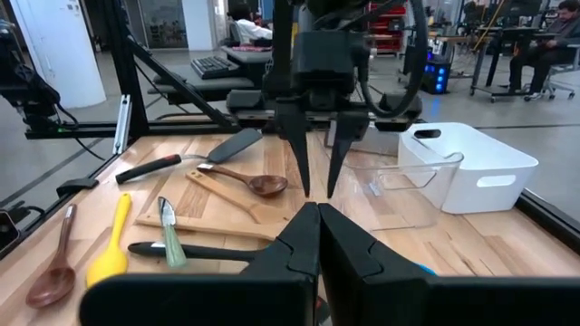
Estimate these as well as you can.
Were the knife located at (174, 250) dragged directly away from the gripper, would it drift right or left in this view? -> Left.
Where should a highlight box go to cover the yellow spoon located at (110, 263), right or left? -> Left.
